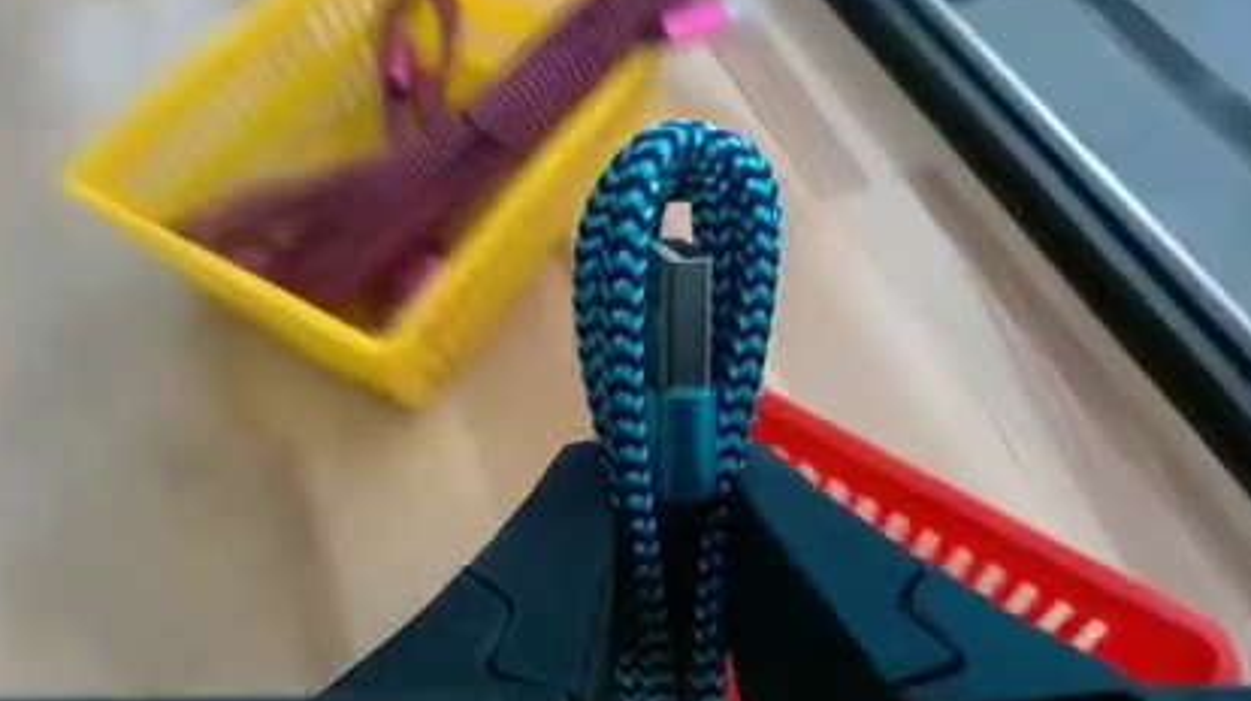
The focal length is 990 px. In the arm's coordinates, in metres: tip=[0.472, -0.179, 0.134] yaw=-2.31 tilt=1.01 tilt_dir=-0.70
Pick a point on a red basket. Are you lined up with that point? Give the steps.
Red basket: at (1089, 605)
Going straight down, the gripper lands at: (684, 498)
Error right in the image ≈ 0.080 m
Error up in the image ≈ 0.020 m (measured in the arm's xy plane; from this camera angle, the point appears below the landing spot)
Image right, in the arm's axes = (cos(yaw), sin(yaw)) = (cos(-2.31), sin(-2.31)) = (-0.674, -0.739)
Image up, in the arm's axes = (-sin(yaw), cos(yaw)) = (0.739, -0.674)
Move = error right × image right + error up × image up = 0.080 × (-0.674, -0.739) + 0.020 × (0.739, -0.674) = (-0.039, -0.073) m
Goal = tip + move = (0.472, -0.179) + (-0.039, -0.073) = (0.433, -0.252) m
Length of the move = √((-0.039)² + (-0.073)²) = 0.083 m
Lined up (within 0.02 m)? 0.083 ≥ 0.02, so no
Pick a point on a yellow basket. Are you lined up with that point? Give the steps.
Yellow basket: at (264, 110)
Going straight down, the gripper lands at: (684, 498)
Error right in the image ≈ -0.117 m
Error up in the image ≈ 0.182 m
Image right, in the arm's axes = (cos(yaw), sin(yaw)) = (cos(-2.31), sin(-2.31)) = (-0.674, -0.739)
Image up, in the arm's axes = (-sin(yaw), cos(yaw)) = (0.739, -0.674)
Move = error right × image right + error up × image up = -0.117 × (-0.674, -0.739) + 0.182 × (0.739, -0.674) = (0.213, -0.036) m
Goal = tip + move = (0.472, -0.179) + (0.213, -0.036) = (0.685, -0.215) m
Length of the move = √(0.213² + (-0.036)²) = 0.216 m
Lined up (within 0.02 m)? 0.216 ≥ 0.02, so no
